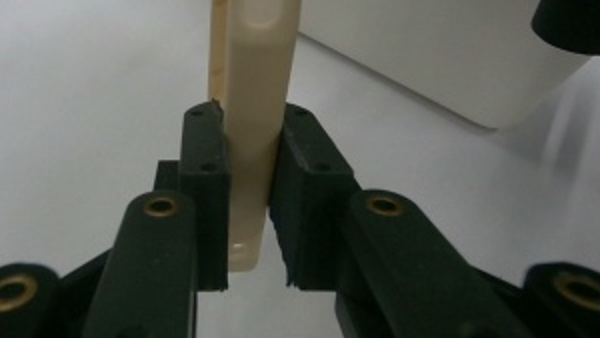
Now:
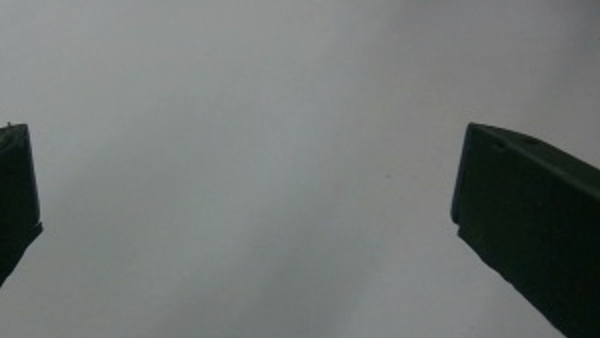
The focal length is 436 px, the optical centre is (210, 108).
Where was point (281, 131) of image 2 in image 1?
out of view
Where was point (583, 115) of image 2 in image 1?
out of view
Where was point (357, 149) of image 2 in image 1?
out of view
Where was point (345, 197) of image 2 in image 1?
out of view
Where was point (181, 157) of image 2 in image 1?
out of view
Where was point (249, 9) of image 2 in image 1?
[71, 167]
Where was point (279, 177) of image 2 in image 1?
out of view
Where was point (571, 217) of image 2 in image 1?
on the gripper
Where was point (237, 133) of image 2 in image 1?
out of view
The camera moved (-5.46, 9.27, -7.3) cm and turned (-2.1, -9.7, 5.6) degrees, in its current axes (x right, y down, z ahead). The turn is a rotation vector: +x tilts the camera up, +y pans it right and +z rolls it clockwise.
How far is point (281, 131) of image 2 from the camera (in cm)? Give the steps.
In image 1: out of view, so can't triangulate
Depth by eye: about 22.6 cm
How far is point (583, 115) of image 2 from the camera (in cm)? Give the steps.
In image 1: out of view, so can't triangulate
Depth by eye: about 21.4 cm
